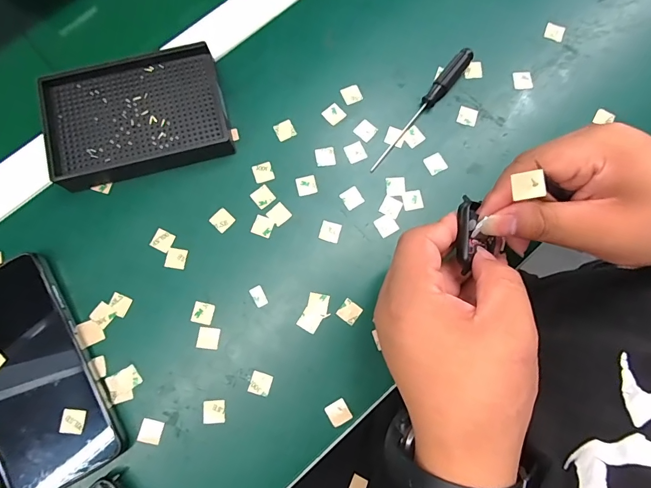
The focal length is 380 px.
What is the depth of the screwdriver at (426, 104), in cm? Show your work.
Edge pixels: (471, 49), (370, 169)
Physical size across the view: about 13.0 cm
Size in the image = sqrt((471 - 370)^2 + (169 - 49)^2) = 157 px
Distance from the camera = focal length * physical size / size in the image = 380 * 13.0 / 157 = 31.5 cm
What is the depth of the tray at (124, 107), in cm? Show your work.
Edge pixels: (43, 138), (223, 98)
Physical size across the view: about 14.9 cm
Size in the image = sqrt((223 - 43)^2 + (138 - 98)^2) = 184 px
Distance from the camera = focal length * physical size / size in the image = 380 * 14.9 / 184 = 30.8 cm
